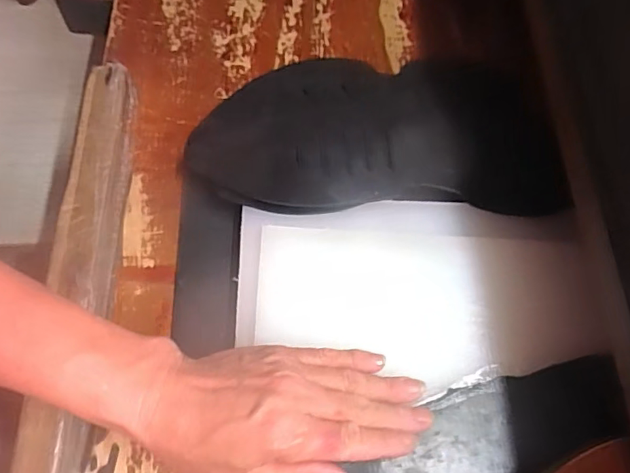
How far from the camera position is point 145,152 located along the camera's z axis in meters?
0.439

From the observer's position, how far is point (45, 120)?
2.194 feet

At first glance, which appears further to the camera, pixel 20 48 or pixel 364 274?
pixel 20 48

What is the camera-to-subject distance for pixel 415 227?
38.9cm

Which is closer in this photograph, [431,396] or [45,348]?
[45,348]

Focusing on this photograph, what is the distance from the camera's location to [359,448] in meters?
0.293

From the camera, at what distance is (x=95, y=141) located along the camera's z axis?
16.28 inches

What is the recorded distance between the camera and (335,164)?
15.92 inches

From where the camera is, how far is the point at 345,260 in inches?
14.66

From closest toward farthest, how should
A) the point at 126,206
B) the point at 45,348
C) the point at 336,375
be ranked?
the point at 45,348 → the point at 336,375 → the point at 126,206

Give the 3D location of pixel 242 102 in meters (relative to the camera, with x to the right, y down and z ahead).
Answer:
(-0.065, -0.118, 0.450)

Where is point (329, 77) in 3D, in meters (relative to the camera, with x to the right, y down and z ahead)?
(0.013, -0.146, 0.469)

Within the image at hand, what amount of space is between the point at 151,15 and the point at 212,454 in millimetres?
407

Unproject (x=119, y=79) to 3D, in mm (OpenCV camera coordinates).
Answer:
(-168, -135, 437)

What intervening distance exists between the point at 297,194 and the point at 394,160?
3.41 inches

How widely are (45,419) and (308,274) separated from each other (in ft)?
0.651

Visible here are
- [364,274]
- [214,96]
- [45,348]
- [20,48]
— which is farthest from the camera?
[20,48]

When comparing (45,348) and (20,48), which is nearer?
(45,348)

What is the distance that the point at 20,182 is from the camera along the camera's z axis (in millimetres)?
632

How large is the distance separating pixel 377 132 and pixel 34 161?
453 millimetres

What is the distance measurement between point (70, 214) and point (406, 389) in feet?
0.916

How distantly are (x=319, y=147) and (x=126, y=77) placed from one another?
18.3 cm

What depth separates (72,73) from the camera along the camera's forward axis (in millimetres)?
701
